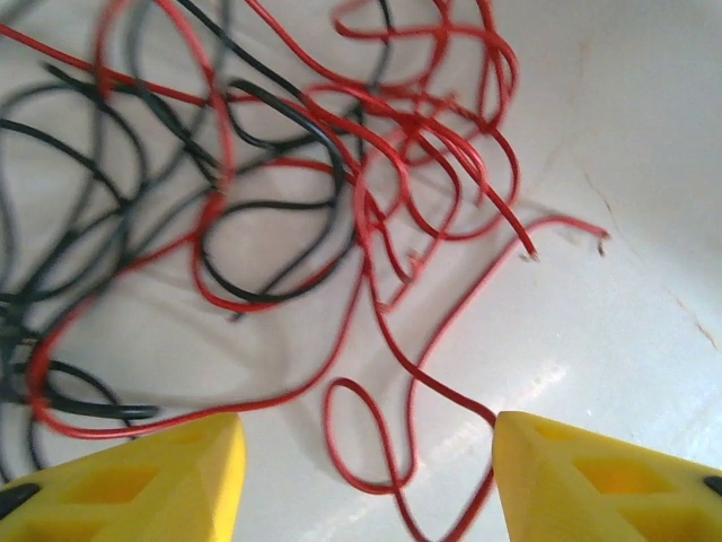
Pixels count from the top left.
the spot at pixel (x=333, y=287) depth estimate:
0.18 m
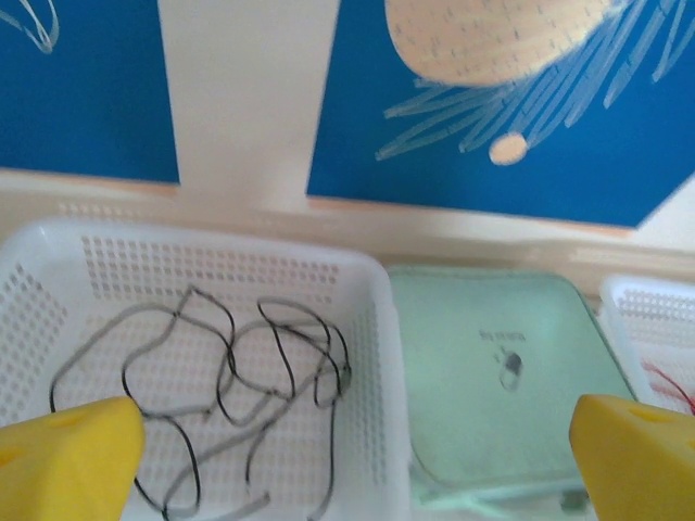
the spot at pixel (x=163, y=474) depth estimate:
0.36 m
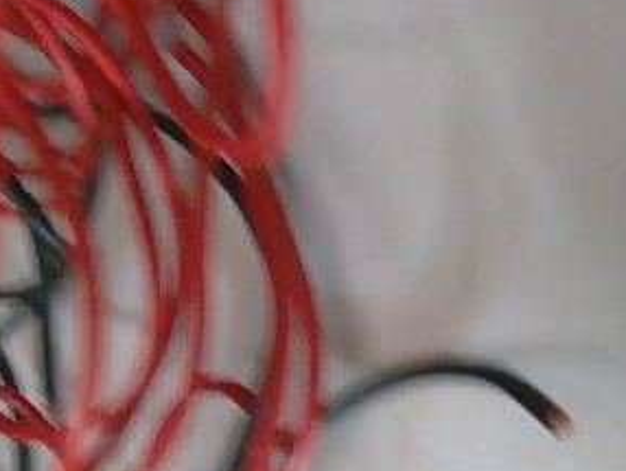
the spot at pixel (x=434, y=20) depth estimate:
0.13 m
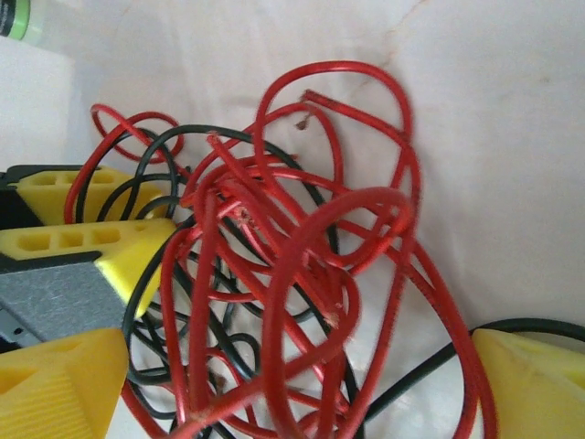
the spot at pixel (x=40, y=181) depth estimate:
0.17 m
